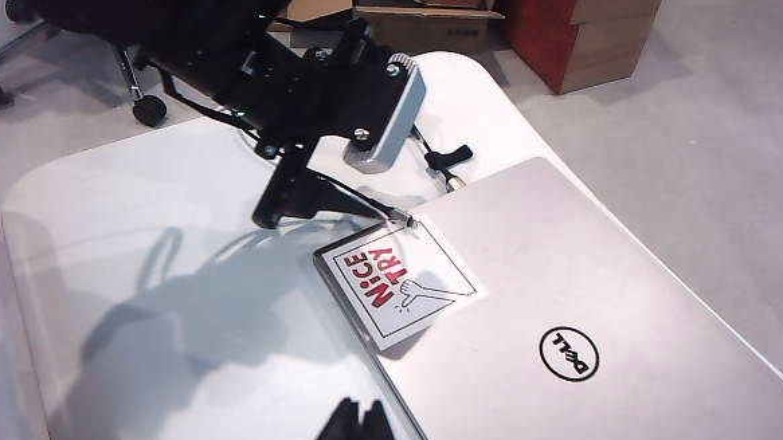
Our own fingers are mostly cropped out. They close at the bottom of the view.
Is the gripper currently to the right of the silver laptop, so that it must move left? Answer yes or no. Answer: No.
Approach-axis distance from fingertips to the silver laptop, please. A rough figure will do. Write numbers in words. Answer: Two hundred twelve millimetres.
